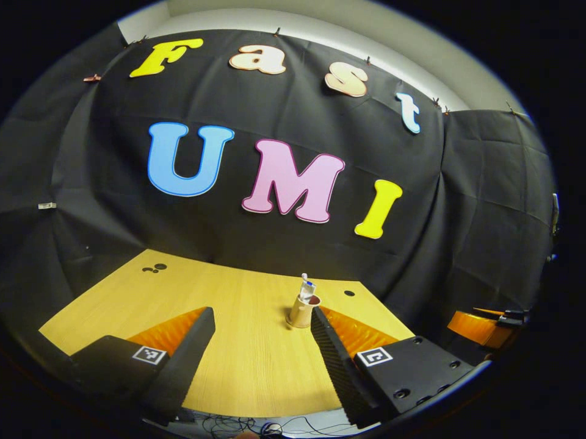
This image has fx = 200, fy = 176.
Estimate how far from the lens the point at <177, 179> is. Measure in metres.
around 0.603m

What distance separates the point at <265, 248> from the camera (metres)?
around 0.765m

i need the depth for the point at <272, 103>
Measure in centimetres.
around 59.5cm

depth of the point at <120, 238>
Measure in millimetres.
around 596mm

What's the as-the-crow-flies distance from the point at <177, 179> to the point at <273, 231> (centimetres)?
around 42.8cm

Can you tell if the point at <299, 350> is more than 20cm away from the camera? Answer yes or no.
yes

